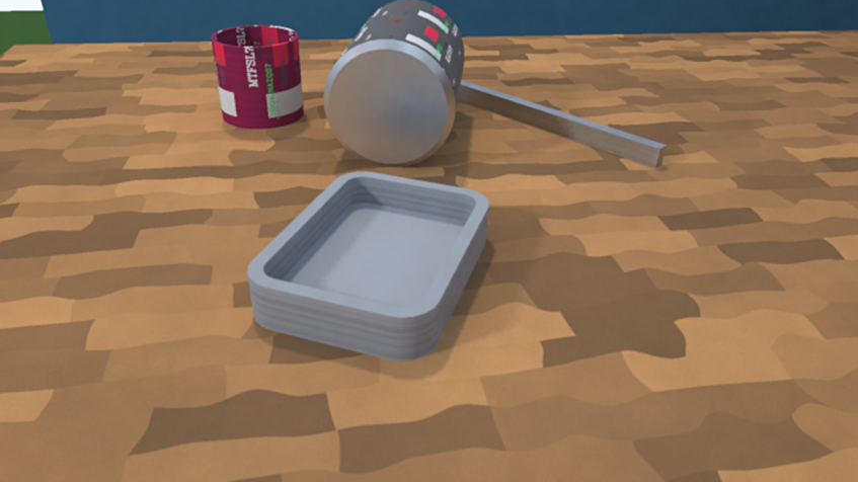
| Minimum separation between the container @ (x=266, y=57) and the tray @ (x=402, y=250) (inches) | 4.8 |
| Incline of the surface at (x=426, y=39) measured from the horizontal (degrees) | 29 |
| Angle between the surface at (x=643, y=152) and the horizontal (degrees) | 90 |
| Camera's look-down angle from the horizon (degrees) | 32 |
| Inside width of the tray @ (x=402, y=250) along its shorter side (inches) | 2.6 |
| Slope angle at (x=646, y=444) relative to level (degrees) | 0 |
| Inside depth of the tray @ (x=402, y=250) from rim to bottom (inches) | 0.6 |
